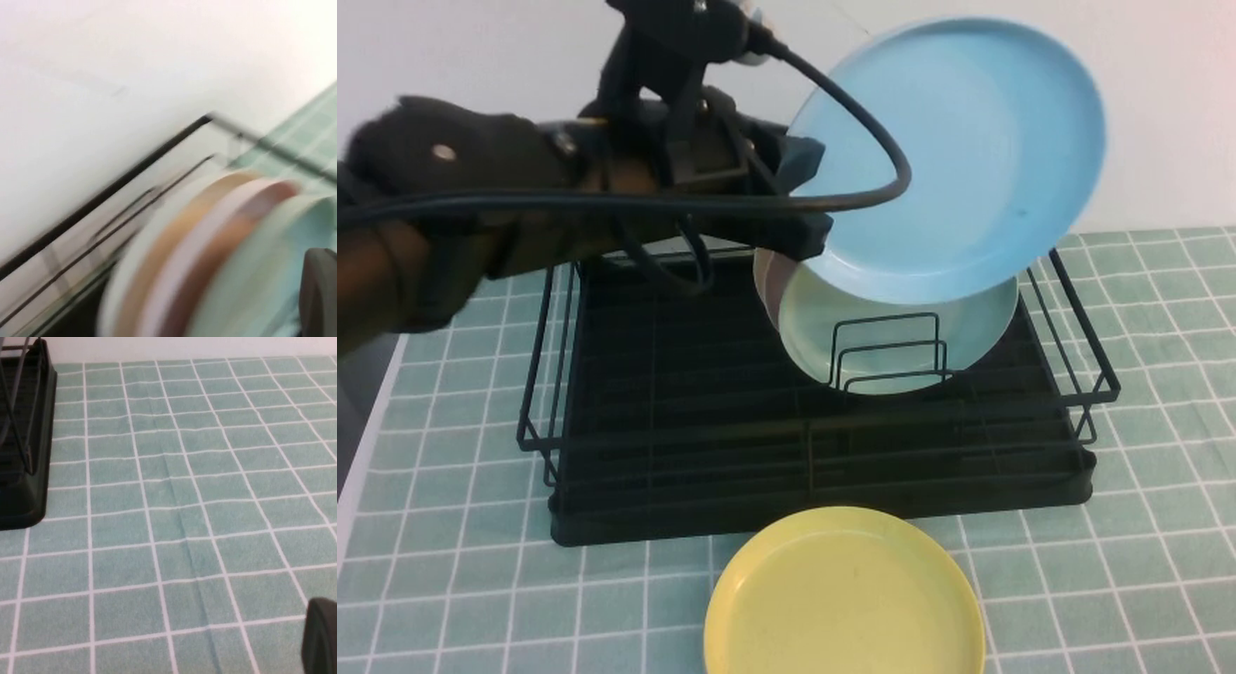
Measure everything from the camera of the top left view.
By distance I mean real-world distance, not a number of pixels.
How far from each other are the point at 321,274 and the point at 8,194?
1.115ft

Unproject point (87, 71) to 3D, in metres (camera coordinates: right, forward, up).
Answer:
(-0.071, 0.381, 0.085)

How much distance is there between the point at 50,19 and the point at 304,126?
48.8cm

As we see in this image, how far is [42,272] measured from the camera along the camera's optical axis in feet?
1.480

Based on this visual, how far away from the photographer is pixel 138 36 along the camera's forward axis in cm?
39.9

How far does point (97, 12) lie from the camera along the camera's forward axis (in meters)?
0.360

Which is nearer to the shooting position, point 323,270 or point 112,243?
point 323,270

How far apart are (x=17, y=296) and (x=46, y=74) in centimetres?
22.8

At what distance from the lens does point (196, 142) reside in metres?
0.533

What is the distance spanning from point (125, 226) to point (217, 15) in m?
0.258

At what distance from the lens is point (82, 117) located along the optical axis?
0.399 m

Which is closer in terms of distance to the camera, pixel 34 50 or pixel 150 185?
pixel 34 50

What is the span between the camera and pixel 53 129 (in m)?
0.384

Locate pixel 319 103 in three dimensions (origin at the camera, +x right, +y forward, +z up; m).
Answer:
(0.265, 0.746, 0.114)

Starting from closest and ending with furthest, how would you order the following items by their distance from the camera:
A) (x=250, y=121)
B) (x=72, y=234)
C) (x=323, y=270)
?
(x=323, y=270) < (x=72, y=234) < (x=250, y=121)

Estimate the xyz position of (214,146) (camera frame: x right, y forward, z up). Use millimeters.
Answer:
(61, 566, 30)

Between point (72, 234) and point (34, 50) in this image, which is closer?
point (34, 50)

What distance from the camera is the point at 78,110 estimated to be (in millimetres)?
393

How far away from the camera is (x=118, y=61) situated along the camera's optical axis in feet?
1.307

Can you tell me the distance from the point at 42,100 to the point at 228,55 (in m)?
0.236

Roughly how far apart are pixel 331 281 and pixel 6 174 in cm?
33.4

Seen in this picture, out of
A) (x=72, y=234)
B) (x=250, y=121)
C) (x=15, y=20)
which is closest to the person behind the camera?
(x=15, y=20)

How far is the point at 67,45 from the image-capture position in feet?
1.169
